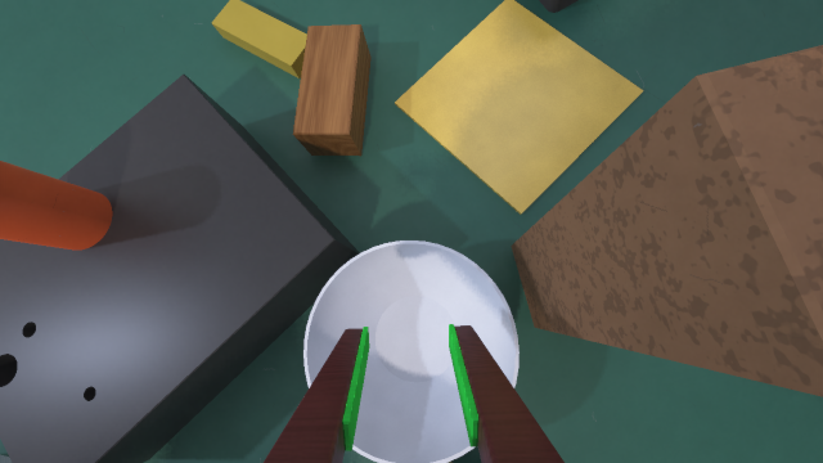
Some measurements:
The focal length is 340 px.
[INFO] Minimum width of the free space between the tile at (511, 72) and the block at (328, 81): 18 mm
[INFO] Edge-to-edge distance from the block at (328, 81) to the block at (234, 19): 6 mm
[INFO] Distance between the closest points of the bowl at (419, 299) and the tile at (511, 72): 54 mm
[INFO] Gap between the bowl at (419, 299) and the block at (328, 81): 68 mm
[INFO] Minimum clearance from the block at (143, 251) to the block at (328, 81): 19 mm
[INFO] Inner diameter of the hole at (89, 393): 6 mm
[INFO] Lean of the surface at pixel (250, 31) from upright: 90 degrees
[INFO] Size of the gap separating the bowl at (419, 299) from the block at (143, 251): 8 mm
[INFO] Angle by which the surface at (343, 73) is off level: 0 degrees
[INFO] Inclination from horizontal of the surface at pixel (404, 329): 0 degrees
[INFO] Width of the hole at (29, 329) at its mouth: 7 mm
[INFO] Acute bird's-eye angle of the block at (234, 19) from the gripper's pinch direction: 34 degrees
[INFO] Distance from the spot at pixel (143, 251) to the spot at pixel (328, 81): 126 mm
